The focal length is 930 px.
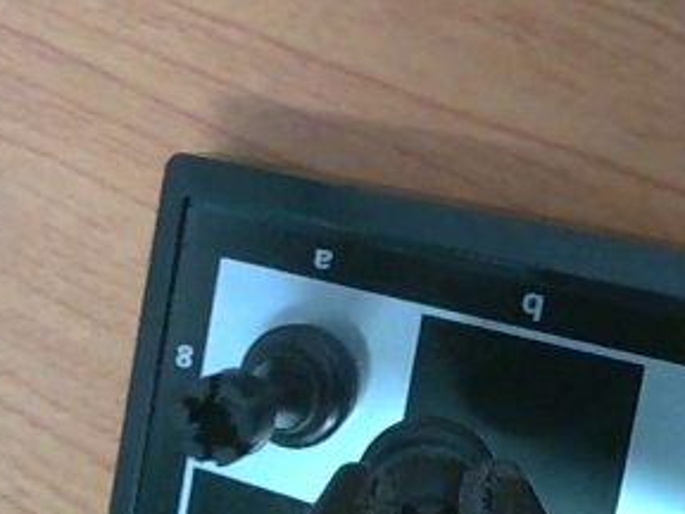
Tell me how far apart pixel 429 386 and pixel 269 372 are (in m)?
0.02

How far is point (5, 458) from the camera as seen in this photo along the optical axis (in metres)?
0.18

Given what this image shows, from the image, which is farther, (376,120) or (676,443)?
(376,120)

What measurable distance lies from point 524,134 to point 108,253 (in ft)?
0.26

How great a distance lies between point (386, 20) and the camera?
15.0cm

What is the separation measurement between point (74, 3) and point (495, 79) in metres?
0.08

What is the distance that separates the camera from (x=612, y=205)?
5.43 inches

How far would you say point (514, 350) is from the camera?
12.8 centimetres

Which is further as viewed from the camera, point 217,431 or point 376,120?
point 376,120

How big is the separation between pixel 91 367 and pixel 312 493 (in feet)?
0.18

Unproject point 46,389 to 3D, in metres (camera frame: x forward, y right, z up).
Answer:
(0.179, -0.054, -0.024)

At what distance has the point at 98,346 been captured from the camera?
0.17 meters

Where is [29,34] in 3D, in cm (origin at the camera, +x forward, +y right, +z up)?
(17.6, -5.8, 4.2)

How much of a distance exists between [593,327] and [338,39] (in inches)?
2.51

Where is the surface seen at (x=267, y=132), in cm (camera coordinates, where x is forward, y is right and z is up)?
(15.9, -1.2, 2.1)

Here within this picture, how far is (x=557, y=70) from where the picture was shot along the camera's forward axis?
14.0cm

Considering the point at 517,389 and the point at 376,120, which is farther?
the point at 376,120

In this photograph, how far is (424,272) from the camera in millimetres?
132

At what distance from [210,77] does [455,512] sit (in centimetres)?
9.5

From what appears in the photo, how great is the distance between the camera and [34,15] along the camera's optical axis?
17.5cm

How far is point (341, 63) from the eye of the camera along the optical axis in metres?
0.15
